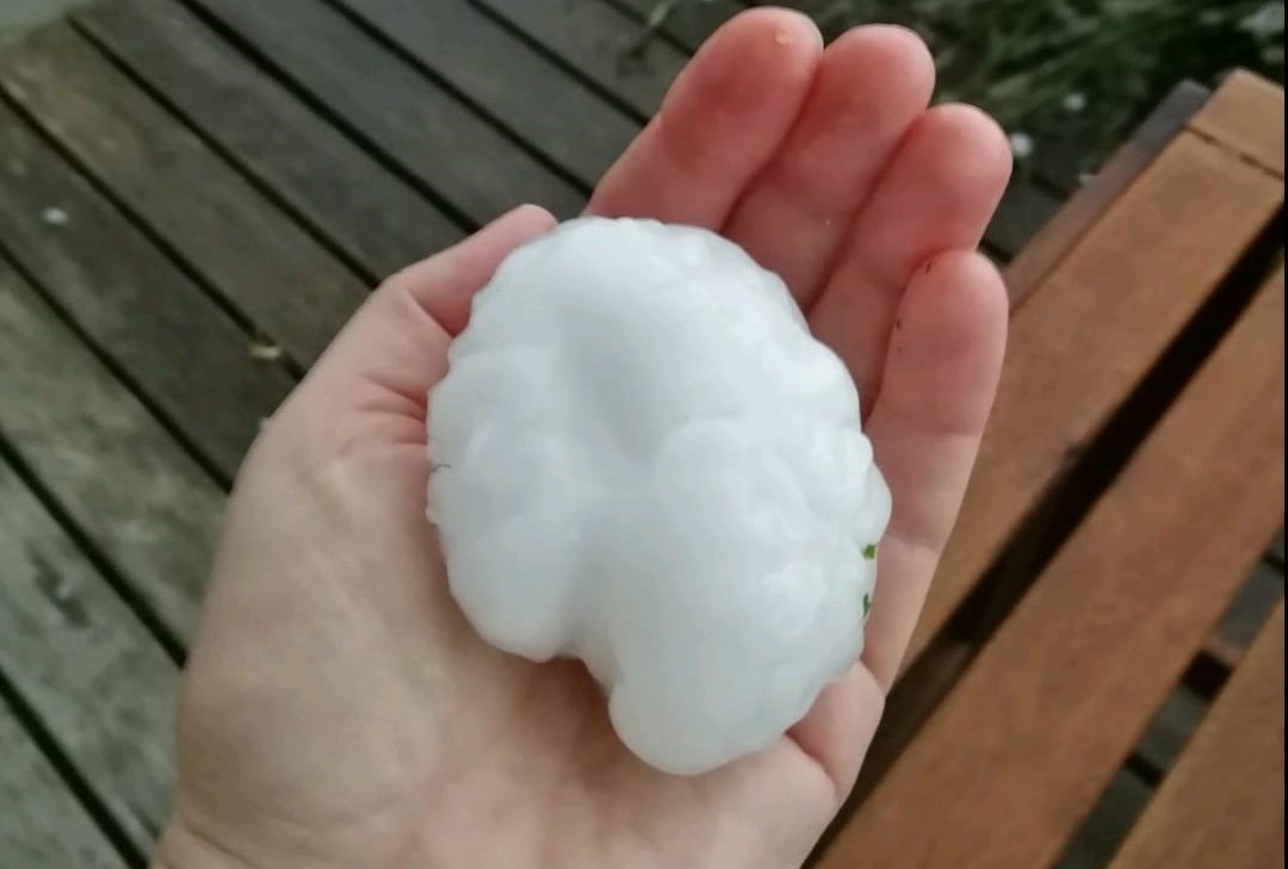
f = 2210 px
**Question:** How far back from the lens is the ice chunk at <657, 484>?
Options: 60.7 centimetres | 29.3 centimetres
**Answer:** 29.3 centimetres

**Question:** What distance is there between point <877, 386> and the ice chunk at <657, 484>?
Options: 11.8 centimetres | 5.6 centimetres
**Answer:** 5.6 centimetres

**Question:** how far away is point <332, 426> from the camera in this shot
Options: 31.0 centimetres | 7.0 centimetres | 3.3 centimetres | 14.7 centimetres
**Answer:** 31.0 centimetres

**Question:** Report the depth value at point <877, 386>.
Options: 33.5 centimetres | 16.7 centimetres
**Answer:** 33.5 centimetres

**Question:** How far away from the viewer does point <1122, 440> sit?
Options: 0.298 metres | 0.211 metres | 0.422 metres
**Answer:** 0.422 metres

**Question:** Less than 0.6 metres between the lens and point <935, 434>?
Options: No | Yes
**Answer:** Yes

